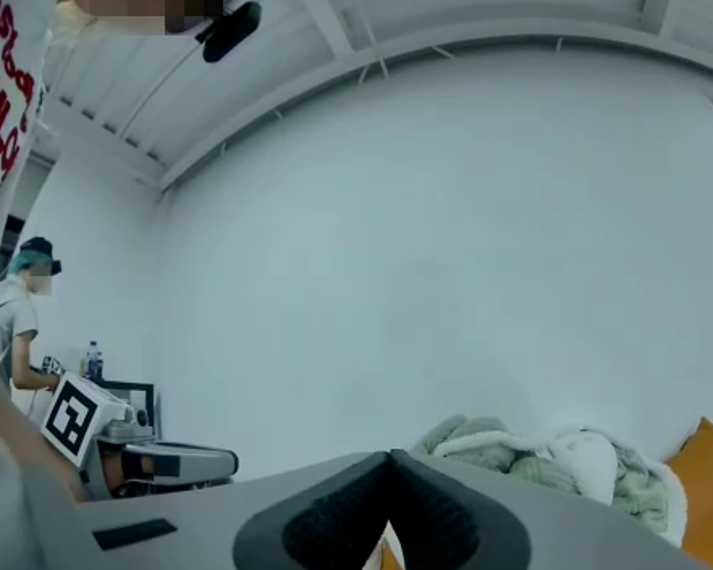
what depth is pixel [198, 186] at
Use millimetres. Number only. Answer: 1865
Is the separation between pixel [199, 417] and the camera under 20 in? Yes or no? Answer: No
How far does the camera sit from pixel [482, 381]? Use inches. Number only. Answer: 23
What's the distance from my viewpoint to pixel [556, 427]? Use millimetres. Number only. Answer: 440
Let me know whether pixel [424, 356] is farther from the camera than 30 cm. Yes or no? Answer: Yes
